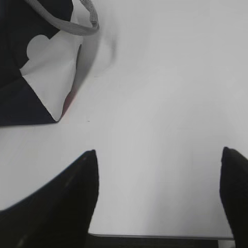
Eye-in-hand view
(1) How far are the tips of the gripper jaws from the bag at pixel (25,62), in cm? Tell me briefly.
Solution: About 31.6cm.
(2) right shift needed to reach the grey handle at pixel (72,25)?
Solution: No
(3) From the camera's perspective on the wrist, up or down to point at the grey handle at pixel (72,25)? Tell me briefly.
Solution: Head up to aim at the grey handle at pixel (72,25).
